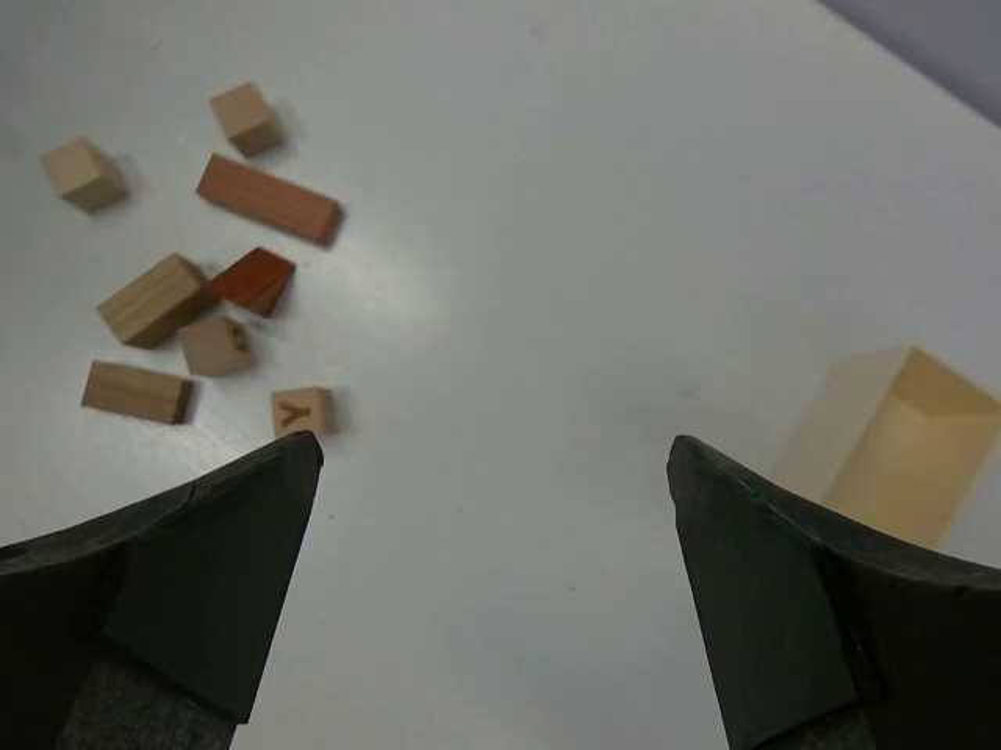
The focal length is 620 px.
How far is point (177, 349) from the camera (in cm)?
40.6
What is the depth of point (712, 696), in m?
0.399
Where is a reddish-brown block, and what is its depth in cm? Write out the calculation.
Location: (255, 282)
Opposite edges: (230, 267), (281, 293)
Span in pixels = √((281 - 230)² + (293 - 267)²) = 57 px
Actual span ≈ 3.5 cm
Depth = focal length × actual span / span in pixels = 620 × 3.5 / 57 = 38.1 cm
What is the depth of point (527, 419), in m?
0.411
